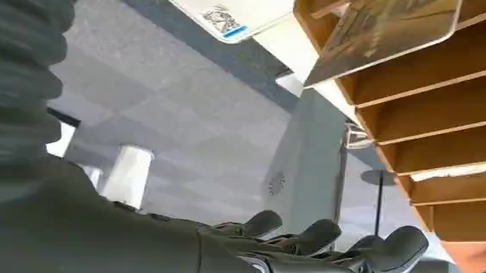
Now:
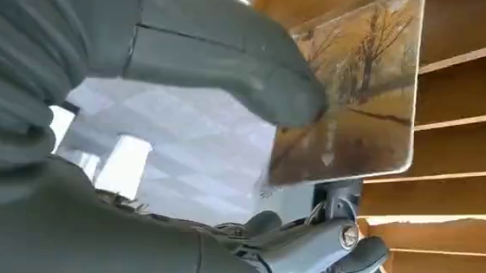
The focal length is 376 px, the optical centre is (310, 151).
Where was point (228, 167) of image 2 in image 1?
[231, 170]
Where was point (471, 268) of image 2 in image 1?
out of view
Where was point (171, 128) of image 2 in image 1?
[173, 135]
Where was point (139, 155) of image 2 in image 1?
[141, 164]
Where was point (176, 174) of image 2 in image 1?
[179, 181]
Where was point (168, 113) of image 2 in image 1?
[169, 120]
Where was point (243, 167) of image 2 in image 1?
[246, 169]
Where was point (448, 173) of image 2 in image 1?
out of view
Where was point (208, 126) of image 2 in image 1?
[209, 129]
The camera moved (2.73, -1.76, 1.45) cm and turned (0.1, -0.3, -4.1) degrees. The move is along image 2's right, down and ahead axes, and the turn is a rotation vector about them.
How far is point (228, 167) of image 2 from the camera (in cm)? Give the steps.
Match in image 1: (231, 170)
Lens distortion: small
With the camera's turn undone = (231, 170) rotated by (-0.1, 0.3, 4.1) degrees = (232, 165)
Disparity in x = 232 - 228 = 4 px, too small to triangulate
Depth ≈ 294.1 cm
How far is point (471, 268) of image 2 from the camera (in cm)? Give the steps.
Match in image 1: out of view, so can't triangulate
Depth ≈ 20.1 cm
